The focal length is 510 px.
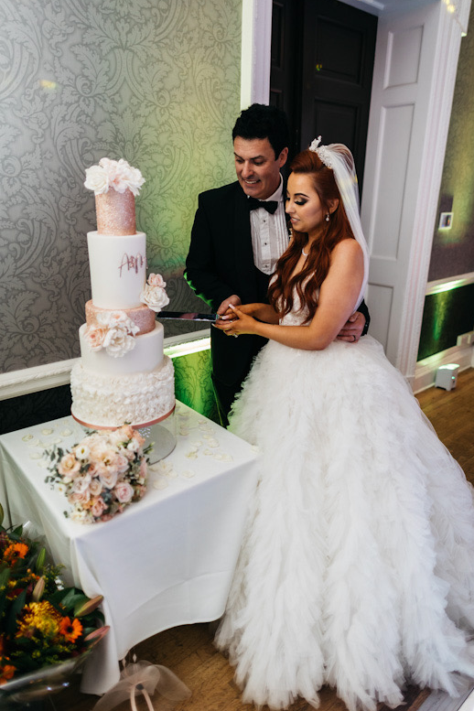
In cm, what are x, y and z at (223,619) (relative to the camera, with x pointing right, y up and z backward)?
(-5, -98, -188)

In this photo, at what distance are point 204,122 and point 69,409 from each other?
56.6 inches

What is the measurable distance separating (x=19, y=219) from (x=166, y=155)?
0.72 metres

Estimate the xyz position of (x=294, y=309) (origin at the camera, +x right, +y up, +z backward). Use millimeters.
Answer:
(220, 176, -1950)

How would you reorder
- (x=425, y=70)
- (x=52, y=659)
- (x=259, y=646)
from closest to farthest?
(x=52, y=659) → (x=259, y=646) → (x=425, y=70)

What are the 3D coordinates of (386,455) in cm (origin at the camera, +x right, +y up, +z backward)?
(51, -34, -174)

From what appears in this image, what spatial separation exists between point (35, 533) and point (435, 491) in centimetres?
145

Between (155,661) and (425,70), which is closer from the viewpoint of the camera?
(155,661)

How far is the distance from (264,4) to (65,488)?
225 centimetres

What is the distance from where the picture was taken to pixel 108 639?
1482 mm

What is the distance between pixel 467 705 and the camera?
67.5 inches

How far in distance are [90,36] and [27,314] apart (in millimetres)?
1070

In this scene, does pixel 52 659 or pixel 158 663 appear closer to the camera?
pixel 52 659

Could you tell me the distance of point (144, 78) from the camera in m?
2.07

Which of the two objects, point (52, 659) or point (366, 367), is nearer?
point (52, 659)

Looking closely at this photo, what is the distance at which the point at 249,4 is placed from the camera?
2.26 meters

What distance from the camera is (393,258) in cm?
379

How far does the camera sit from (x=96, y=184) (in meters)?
1.47

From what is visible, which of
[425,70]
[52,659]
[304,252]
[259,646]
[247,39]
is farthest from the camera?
[425,70]

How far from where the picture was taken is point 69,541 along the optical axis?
1417 millimetres

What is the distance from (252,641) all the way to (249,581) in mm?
184

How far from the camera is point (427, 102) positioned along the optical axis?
338cm

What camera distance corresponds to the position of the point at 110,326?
152cm
